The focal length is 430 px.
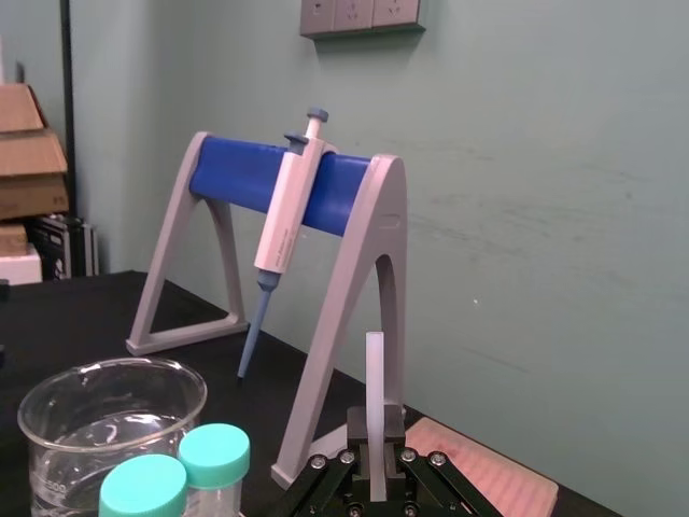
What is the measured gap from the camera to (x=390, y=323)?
1.345 feet

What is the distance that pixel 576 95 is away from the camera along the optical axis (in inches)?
22.97

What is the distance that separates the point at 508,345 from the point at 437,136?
14.41 inches

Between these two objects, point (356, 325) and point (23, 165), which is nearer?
point (356, 325)

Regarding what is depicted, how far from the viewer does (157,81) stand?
1.22 metres

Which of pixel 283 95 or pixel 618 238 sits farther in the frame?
pixel 283 95

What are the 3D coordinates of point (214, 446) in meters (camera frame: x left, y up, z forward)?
(0.066, -0.090, 0.208)

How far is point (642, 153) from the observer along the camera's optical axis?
0.55m

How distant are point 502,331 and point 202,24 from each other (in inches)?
40.15

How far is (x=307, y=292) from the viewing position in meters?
0.94

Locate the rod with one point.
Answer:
[376, 377]

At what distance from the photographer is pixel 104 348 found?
0.53 metres

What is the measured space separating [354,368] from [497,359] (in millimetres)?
302

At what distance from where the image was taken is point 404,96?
745 mm

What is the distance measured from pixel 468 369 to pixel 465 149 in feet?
1.23

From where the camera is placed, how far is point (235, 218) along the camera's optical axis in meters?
1.06

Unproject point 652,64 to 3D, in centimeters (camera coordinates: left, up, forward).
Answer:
(-38.3, 25.3, 52.9)

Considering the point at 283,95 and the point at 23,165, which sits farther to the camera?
the point at 23,165
